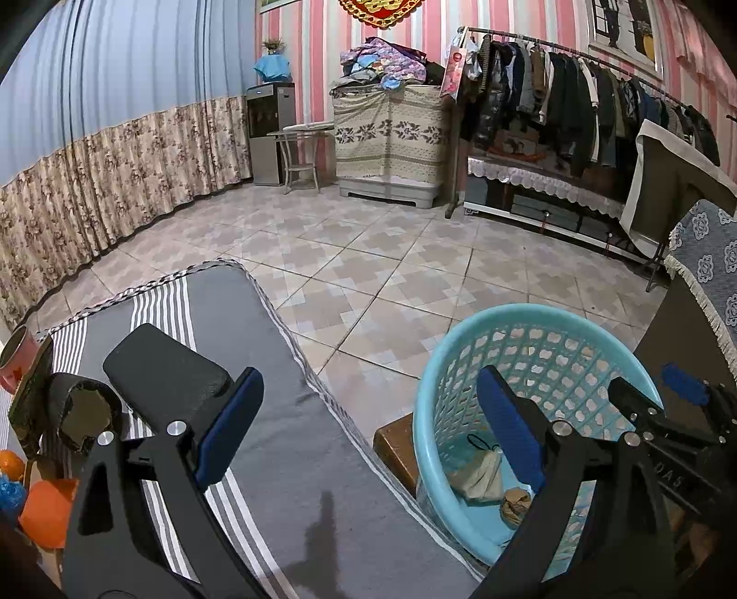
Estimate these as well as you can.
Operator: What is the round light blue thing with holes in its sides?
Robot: It is a basket.
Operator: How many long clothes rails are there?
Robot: Just one
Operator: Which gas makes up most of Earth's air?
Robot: Nitrogen
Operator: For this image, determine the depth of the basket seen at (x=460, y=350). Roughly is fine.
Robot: Maybe 234 millimeters.
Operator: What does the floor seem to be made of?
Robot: Ceramic tiles
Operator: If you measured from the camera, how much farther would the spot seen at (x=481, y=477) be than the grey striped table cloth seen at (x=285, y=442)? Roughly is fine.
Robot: The spot seen at (x=481, y=477) sits 123 millimeters further back.
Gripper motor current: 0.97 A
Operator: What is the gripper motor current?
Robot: The gripper motor current is 0.97 A.
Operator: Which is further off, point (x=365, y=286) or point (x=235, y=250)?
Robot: The farther one is point (x=235, y=250).
